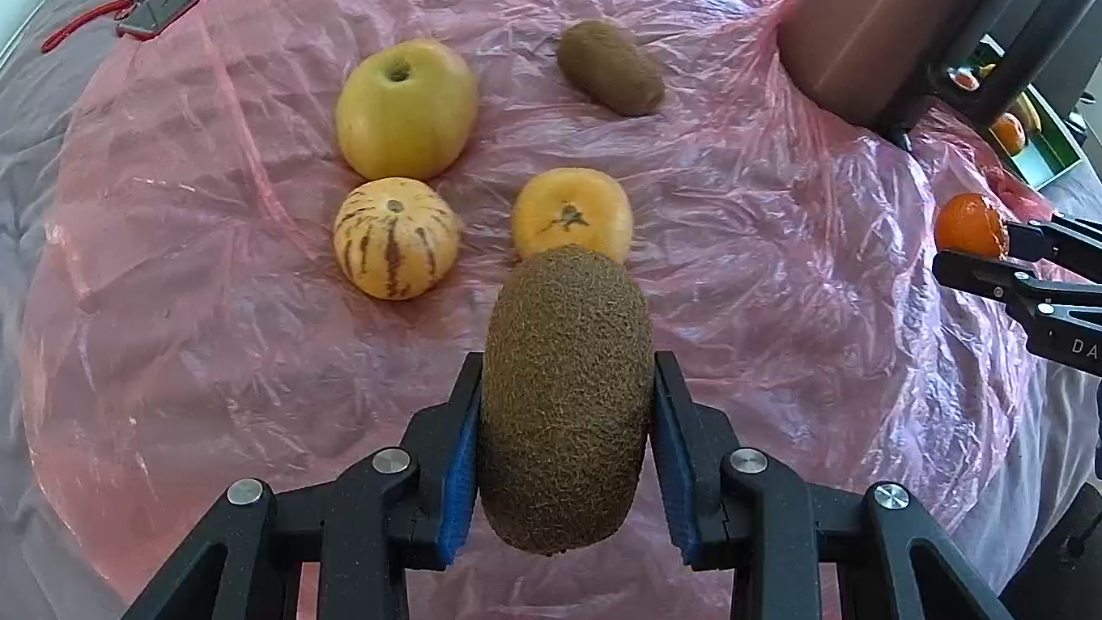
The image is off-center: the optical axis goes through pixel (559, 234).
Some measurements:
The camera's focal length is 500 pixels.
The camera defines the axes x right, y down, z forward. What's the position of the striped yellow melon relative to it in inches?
-2.6, -0.1, 7.2

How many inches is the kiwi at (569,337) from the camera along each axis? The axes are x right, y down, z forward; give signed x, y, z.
0.0, 0.7, 3.6

